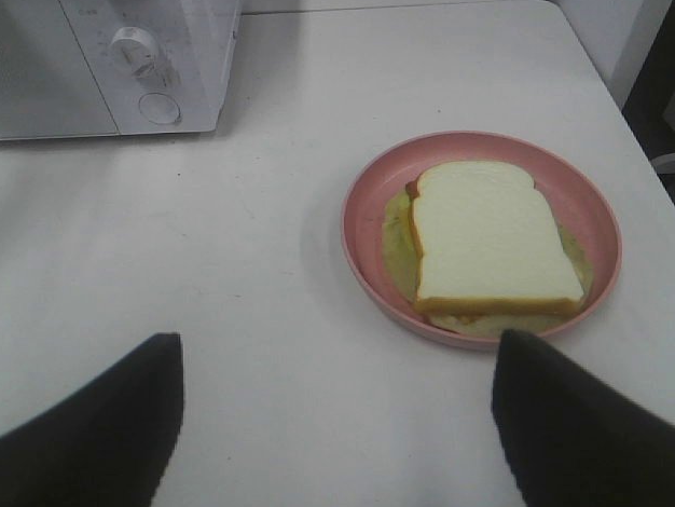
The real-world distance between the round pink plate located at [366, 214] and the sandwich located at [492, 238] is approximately 11.2 cm.
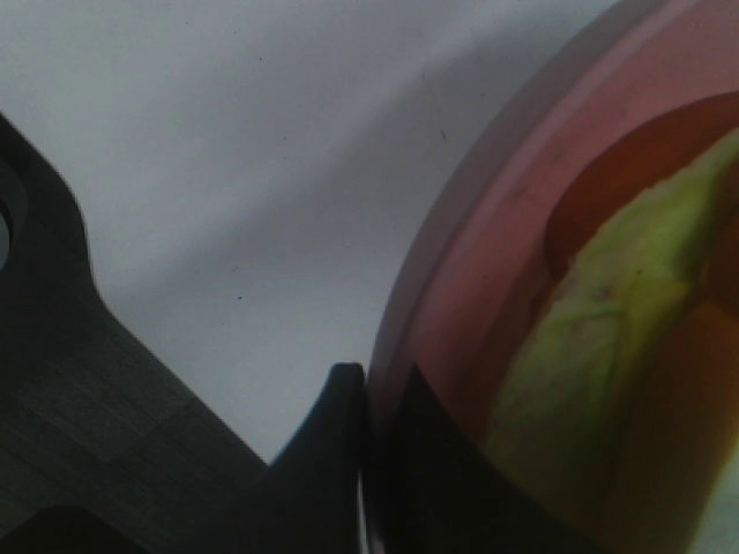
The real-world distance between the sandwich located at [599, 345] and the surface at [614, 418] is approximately 1.6 cm.
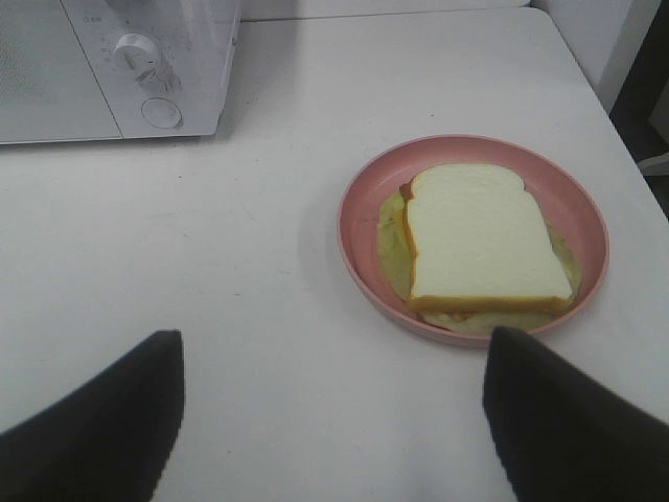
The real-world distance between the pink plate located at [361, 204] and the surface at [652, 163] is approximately 116.0 cm.
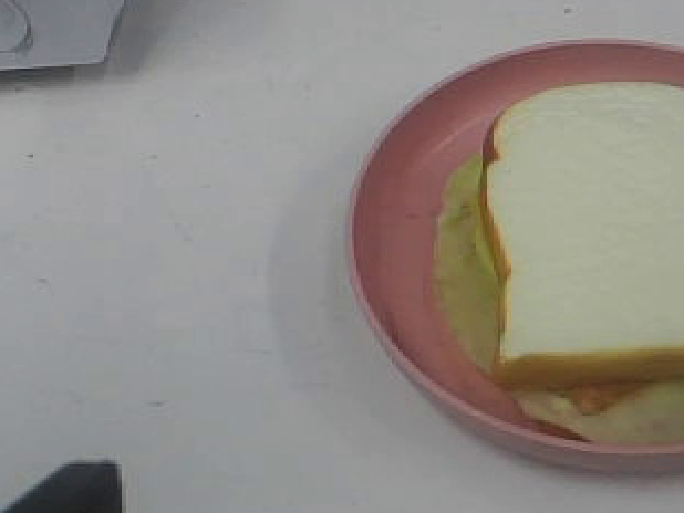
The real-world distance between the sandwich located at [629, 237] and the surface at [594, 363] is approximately 5.5 cm.
